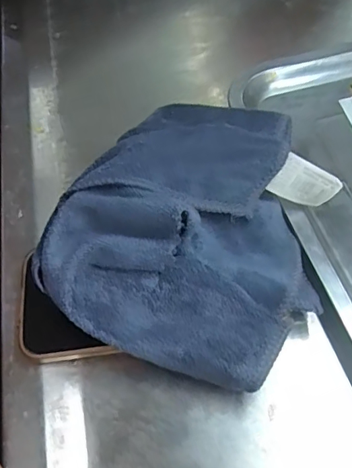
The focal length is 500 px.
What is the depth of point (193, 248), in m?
0.261
